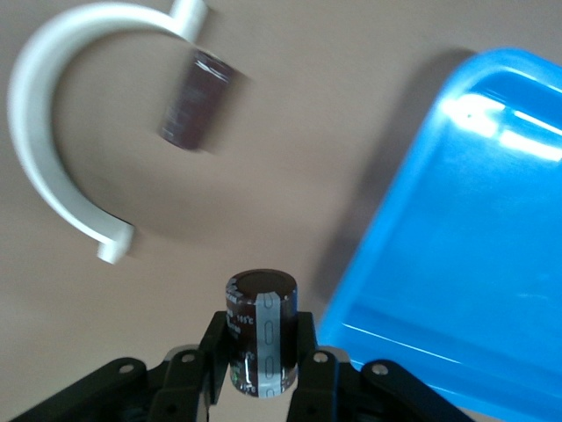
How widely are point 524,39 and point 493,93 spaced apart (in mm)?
38

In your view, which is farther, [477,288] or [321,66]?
[477,288]

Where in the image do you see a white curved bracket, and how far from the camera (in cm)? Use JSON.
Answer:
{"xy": [32, 131], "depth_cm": 23.4}

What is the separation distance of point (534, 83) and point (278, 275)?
0.649 feet

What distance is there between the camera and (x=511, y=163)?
9.91 inches

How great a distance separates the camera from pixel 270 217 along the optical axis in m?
0.274

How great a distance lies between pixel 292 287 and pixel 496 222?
210mm

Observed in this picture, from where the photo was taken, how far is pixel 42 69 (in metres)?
0.218

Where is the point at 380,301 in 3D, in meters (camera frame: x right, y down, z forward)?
(0.085, 0.075, 0.297)

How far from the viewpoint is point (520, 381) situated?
0.325 m

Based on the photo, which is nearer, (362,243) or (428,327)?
(362,243)

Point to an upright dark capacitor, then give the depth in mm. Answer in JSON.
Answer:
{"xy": [261, 329], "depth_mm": 133}

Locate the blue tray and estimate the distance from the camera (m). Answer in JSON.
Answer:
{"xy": [465, 237], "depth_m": 0.274}

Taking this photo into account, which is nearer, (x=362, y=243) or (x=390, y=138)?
(x=390, y=138)

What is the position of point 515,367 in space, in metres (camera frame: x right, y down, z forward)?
(0.220, 0.145, 0.321)

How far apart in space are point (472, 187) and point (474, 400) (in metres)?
0.195

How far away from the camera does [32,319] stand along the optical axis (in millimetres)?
316

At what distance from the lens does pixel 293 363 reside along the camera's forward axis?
144 mm

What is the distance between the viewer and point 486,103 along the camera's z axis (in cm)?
23.7

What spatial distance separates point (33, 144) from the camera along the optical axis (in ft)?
0.775
